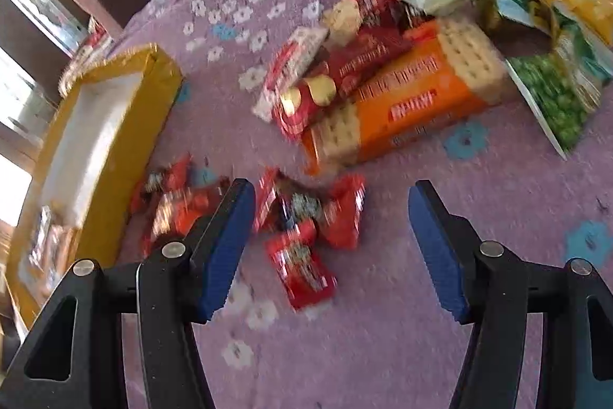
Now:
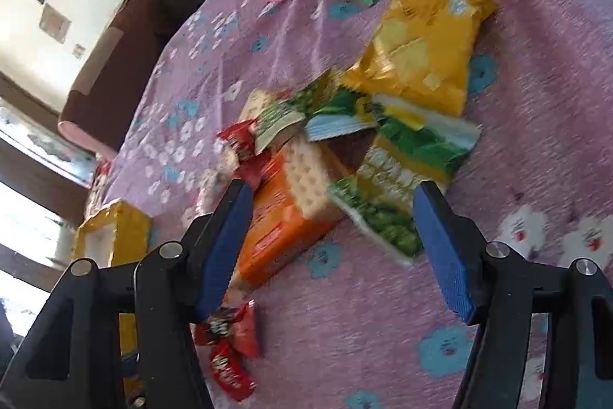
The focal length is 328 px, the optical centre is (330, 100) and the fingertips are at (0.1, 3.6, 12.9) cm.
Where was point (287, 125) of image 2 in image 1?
out of view
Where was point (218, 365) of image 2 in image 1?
[298, 256]
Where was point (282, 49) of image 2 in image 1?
out of view
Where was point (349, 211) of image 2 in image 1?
[524, 91]
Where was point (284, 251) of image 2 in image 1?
[427, 121]
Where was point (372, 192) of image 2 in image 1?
[564, 72]
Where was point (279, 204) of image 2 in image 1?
[430, 70]
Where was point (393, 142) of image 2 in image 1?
[574, 42]
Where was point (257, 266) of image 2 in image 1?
[387, 132]
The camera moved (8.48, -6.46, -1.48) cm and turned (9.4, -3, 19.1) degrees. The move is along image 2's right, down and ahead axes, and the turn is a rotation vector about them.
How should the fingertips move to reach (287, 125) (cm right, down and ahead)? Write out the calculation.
Same point in image 1: out of view, so can't triangulate
Depth by eye ≈ 18.1 cm
Right of the camera = (x − centre x) × depth ÷ focal length = (287 − 330) × 18.1 ÷ 328 = -2.4 cm
Down from the camera = (y − centre y) × depth ÷ focal length = (125 − 100) × 18.1 ÷ 328 = 1.4 cm
From the fingertips = (right, down, depth) − fingertips = (-2.4, 1.4, 18.1) − (0.1, 3.6, 12.9) = (-2.5, -2.2, 5.2) cm
Between the fingers? no
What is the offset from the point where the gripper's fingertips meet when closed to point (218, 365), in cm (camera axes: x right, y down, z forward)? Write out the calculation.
Same point in image 1: (298, 256)
Lens distortion: too large to triangulate
Depth by eye ≈ 13.9 cm
Right of the camera ≈ -6.6 cm
Down from the camera ≈ 15.8 cm
From the fingertips = (right, down, depth) − fingertips = (-6.6, 15.8, 13.9) − (0.1, 3.6, 12.9) = (-6.7, 12.2, 1.0) cm
Between the fingers? no
